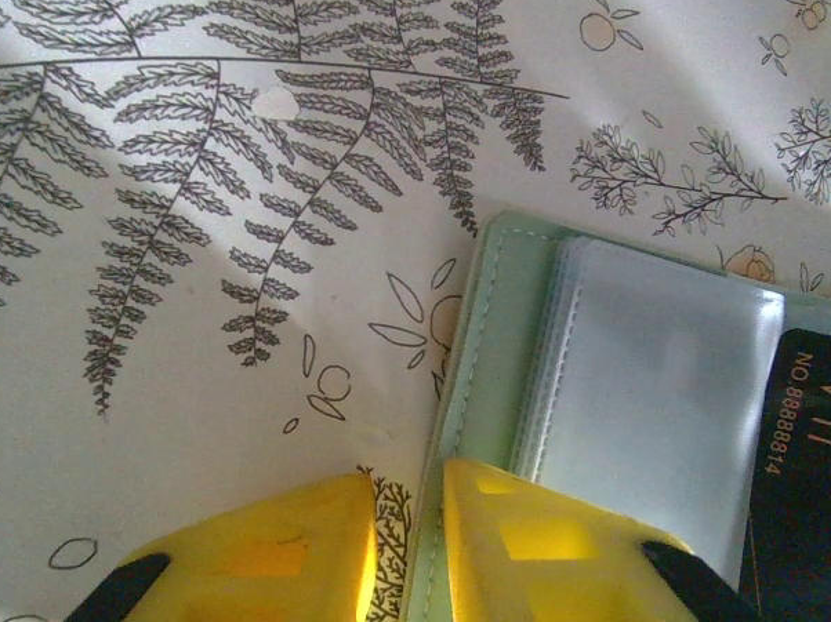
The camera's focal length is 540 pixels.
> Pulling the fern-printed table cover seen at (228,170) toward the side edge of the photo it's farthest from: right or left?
Right.
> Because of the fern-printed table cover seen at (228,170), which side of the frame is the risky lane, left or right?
Left.
